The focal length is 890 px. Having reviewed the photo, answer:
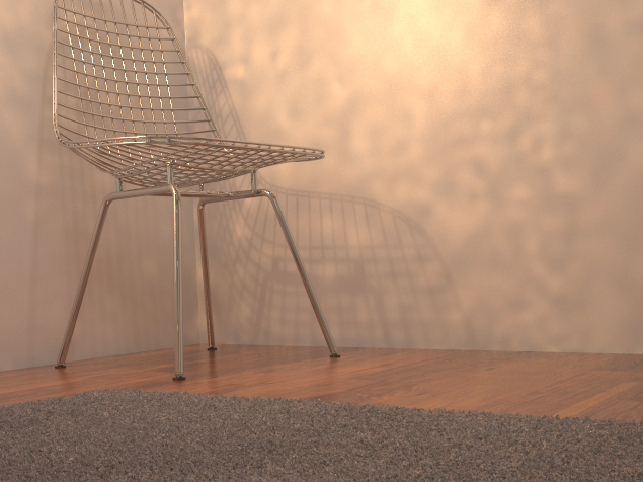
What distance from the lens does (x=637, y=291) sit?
1.89 meters

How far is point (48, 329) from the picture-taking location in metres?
2.10

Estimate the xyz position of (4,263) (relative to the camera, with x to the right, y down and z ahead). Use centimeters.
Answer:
(-72, 5, 202)

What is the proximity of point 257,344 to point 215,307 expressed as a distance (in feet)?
0.59

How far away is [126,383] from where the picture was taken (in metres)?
1.68

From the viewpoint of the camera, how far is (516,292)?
2.03 m

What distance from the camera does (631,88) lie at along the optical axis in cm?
191

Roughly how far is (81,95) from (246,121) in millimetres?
443

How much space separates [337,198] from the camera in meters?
2.30

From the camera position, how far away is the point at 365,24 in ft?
7.41

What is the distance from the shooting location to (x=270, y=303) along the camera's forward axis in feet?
7.92

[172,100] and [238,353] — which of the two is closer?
[238,353]

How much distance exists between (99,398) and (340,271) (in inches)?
41.4

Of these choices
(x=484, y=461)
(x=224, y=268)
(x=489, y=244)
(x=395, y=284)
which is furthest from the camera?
(x=224, y=268)

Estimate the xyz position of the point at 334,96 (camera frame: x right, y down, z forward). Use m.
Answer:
(0.03, -0.36, 2.31)

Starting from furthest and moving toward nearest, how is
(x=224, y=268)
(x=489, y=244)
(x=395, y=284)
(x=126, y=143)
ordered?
1. (x=224, y=268)
2. (x=395, y=284)
3. (x=489, y=244)
4. (x=126, y=143)

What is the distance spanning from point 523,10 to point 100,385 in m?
1.21

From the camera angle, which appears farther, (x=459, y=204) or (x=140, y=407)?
(x=459, y=204)

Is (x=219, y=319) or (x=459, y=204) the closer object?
(x=459, y=204)

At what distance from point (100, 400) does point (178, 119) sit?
4.42ft

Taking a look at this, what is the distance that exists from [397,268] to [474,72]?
0.49 meters

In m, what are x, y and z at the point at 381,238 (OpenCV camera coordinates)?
(0.15, 0.00, 2.23)

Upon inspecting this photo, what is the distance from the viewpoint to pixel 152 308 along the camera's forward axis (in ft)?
7.87
